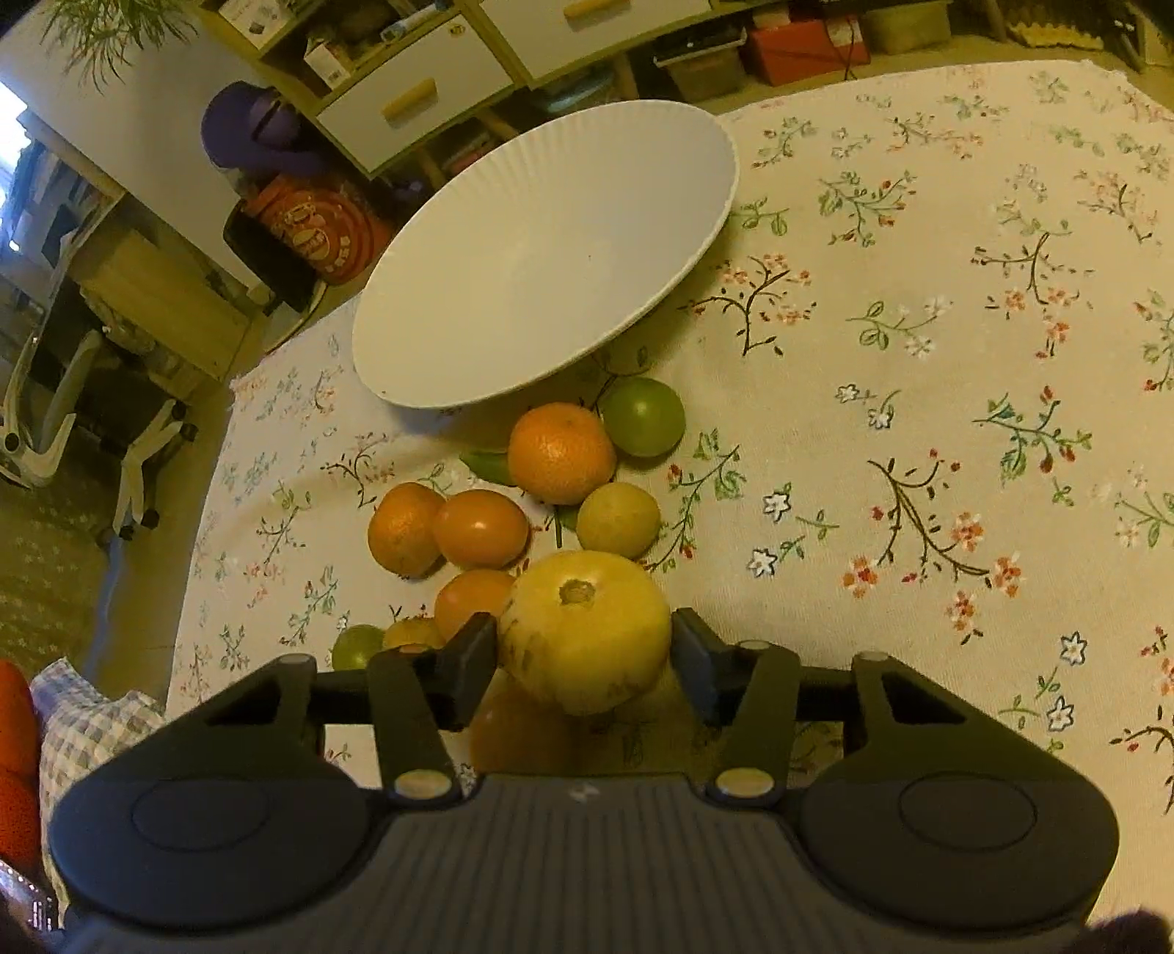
Input: Is the green fruit at (642, 412) too big across to fit between gripper fingers set to 1.1 centimeters?
Output: Yes.
Input: Measured from the camera's view, what's the offset of the green fruit at (642, 412) from the floral cloth at (919, 346) in left/right, up/down and forward/back?
Output: Left 9.4 centimeters, then down 2.3 centimeters, then forward 2.5 centimeters.
Input: For a robot that picked up the white ribbed plate at (560, 236), which way would it carry it to reach the floral cloth at (919, 346), left or right in the frame?
Output: Right.
Input: The white ribbed plate at (560, 236) doesn't move. Which direction in the frame, up or down, does the green fruit at (642, 412) have to travel to reach it?
Output: Up.
Input: Would carrying the floral cloth at (919, 346) to the white ribbed plate at (560, 236) move it farther from the camera or closer to the camera?
Output: Farther.
